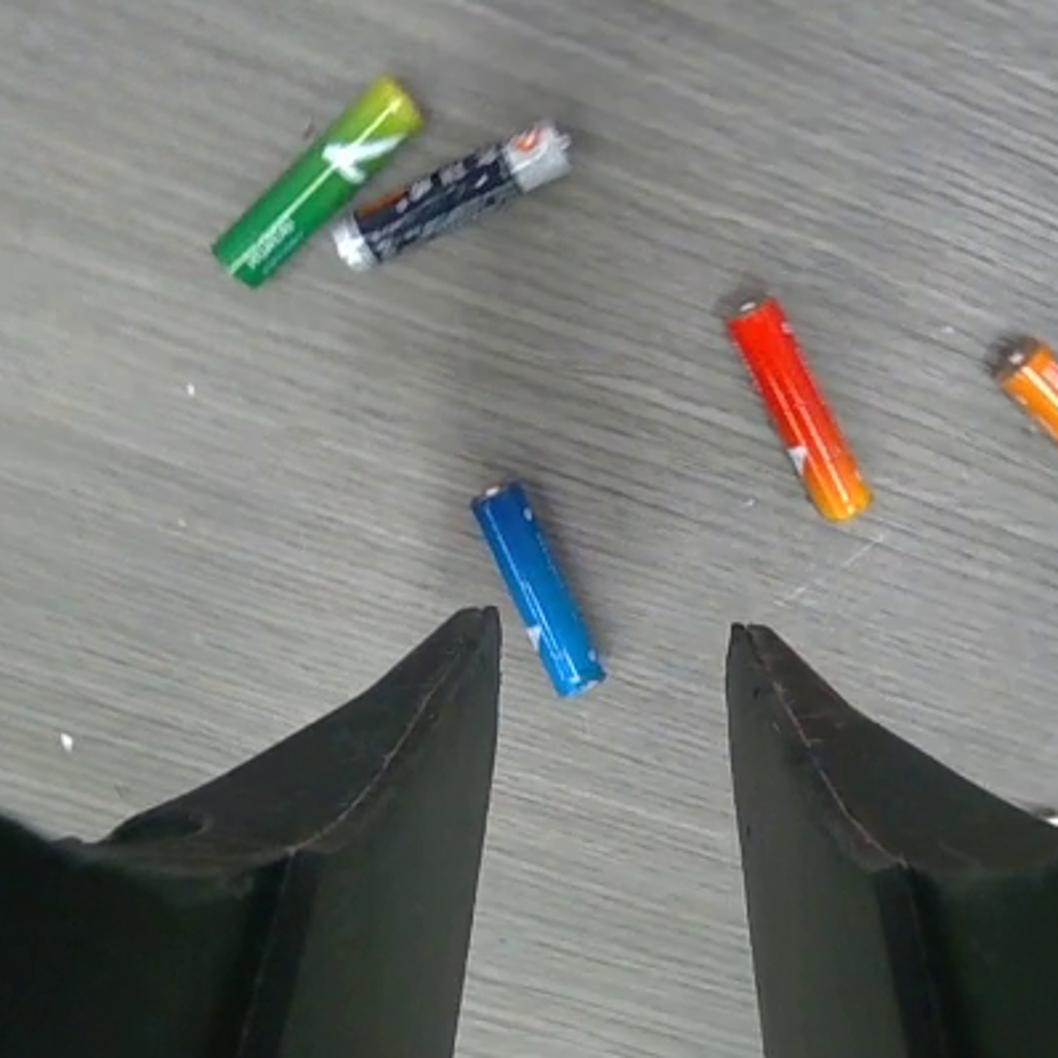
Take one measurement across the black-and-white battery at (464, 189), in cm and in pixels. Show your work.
Actual size ≈ 4.3 cm
Opposite edges: (339, 252), (567, 138)
Size in the image = √((567 - 339)² + (252 - 138)²) = 255 px
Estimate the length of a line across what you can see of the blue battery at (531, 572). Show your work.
Actual size ≈ 4.3 cm
Opposite edges: (492, 487), (585, 691)
Size in the image = √((585 - 492)² + (691 - 487)²) = 224 px
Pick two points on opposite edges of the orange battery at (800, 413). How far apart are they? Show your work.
Actual size ≈ 4.3 cm
Opposite edges: (747, 303), (850, 516)
Size in the image = √((850 - 747)² + (516 - 303)²) = 237 px
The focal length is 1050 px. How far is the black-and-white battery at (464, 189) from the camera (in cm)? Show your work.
Distance = focal length · actual size / size in the image = 1050 · 4.3 / 255 = 17.7 cm
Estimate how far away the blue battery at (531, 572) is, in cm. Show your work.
Distance = focal length · actual size / size in the image = 1050 · 4.3 / 224 = 20.2 cm
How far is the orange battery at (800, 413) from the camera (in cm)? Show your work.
Distance = focal length · actual size / size in the image = 1050 · 4.3 / 237 = 19.1 cm
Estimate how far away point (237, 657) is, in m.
0.205
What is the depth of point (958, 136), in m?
0.184
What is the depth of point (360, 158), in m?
0.172
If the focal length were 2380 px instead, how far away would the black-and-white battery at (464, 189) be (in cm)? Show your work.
Distance = focal length · actual size / size in the image = 2380 · 4.3 / 255 = 40.1 cm
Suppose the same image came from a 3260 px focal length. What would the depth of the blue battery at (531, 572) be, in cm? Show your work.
Distance = focal length · actual size / size in the image = 3260 · 4.3 / 224 = 62.6 cm
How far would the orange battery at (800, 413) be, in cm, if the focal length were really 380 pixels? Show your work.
Distance = focal length · actual size / size in the image = 380 · 4.3 / 237 = 6.9 cm
